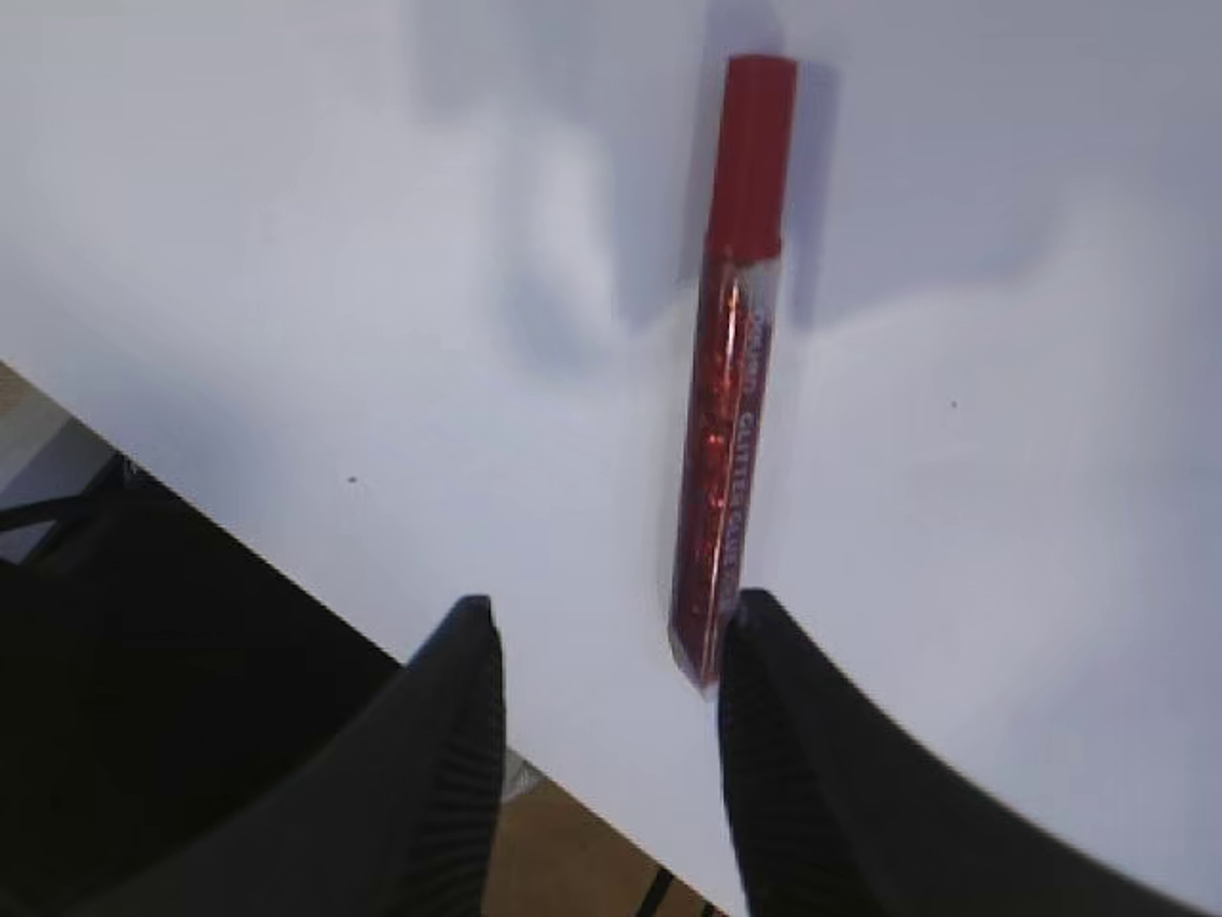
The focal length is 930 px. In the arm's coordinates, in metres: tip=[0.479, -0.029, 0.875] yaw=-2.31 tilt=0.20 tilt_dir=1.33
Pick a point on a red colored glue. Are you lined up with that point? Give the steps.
Red colored glue: at (726, 381)
Where the gripper would land: (668, 347)
Offset right in the picture ≈ 0.013 m
Offset up in the picture ≈ 0.001 m
Picture right, in the arm's axes = (cos(yaw), sin(yaw)) = (cos(-2.31), sin(-2.31)) = (-0.674, -0.739)
Picture up, in the arm's axes = (-sin(yaw), cos(yaw)) = (0.739, -0.674)
Move = offset right × picture right + offset up × picture up = 0.013 × (-0.674, -0.739) + 0.001 × (0.739, -0.674) = (-0.008, -0.010) m
Target = tip + move = (0.479, -0.029) + (-0.008, -0.010) = (0.471, -0.039) m
Distance to move = √((-0.008)² + (-0.010)²) = 0.013 m
Lined up (within 0.02 m)? 0.013 < 0.02, so yes
